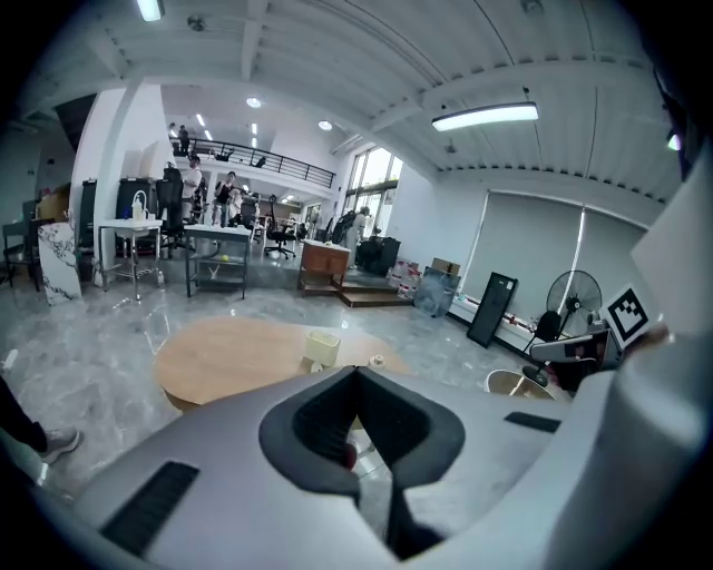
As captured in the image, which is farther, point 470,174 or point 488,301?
point 470,174

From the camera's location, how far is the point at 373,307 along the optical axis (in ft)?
8.491

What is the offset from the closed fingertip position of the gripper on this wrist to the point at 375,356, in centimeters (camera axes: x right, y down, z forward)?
(7.0, 21.1, 49.5)

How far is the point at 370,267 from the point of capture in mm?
3901

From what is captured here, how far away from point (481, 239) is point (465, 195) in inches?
37.39

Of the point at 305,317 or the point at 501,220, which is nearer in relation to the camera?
the point at 305,317

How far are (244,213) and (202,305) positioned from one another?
3.310 m

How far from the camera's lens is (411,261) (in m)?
3.857

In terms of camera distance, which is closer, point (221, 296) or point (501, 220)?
point (221, 296)

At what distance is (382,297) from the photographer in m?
2.847

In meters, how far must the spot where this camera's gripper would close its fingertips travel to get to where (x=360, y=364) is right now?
0.631

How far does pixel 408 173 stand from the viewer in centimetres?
385.9

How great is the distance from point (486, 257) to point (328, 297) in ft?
9.593

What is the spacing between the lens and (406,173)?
12.868 ft

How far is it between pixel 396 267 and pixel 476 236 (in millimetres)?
1677

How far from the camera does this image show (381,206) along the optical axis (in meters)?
5.054

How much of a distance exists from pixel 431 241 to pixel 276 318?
3.329m

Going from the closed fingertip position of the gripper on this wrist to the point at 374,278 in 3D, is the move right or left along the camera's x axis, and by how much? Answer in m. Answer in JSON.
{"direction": "right", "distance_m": 0.385}

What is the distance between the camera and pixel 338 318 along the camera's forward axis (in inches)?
78.33

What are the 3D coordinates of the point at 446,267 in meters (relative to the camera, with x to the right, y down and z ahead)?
(1.774, -0.365, 3.060)

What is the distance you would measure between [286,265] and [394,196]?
3.506m

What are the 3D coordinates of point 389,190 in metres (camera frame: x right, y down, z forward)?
(1.064, -2.969, 4.794)

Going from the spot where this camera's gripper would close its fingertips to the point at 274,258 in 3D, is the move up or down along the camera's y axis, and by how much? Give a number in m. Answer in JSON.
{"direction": "up", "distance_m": 0.534}

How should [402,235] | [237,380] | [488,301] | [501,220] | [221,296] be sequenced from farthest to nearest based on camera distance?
[402,235] → [501,220] → [488,301] → [221,296] → [237,380]

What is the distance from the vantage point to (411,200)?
3.832 metres

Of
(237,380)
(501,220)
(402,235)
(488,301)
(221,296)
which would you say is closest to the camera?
(237,380)

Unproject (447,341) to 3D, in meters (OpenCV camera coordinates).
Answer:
(1.229, 0.733, 2.042)
